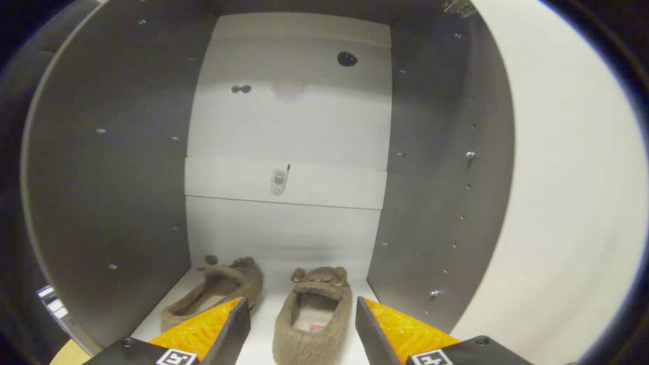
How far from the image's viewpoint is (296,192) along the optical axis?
1.285 feet

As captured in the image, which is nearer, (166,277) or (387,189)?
(166,277)

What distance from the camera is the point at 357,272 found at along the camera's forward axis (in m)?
0.425

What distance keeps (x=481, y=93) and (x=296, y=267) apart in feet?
1.376

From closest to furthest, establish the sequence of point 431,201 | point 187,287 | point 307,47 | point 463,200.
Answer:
point 463,200, point 431,201, point 187,287, point 307,47

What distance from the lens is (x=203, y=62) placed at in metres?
0.345

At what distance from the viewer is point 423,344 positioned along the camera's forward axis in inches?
2.97

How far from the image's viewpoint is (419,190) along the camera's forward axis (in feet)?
0.962

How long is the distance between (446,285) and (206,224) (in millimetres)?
384

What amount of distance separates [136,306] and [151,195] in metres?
0.172

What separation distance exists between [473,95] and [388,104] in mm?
223

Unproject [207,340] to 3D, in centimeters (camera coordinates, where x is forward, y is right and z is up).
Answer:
(7.5, -5.4, -8.2)

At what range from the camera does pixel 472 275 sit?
6.50 inches

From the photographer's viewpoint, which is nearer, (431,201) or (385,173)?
(431,201)

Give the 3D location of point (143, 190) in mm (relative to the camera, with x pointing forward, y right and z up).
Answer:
(236, -229, -3)

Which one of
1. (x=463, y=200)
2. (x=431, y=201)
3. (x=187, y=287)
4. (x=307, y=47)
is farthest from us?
(x=307, y=47)

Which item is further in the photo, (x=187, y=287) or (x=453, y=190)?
(x=187, y=287)

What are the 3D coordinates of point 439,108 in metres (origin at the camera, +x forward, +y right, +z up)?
(0.252, 0.140, 0.108)

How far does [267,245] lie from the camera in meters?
0.395

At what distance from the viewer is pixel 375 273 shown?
395 mm

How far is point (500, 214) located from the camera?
15.0cm

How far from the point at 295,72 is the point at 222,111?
5.82 inches

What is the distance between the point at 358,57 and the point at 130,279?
0.538 m
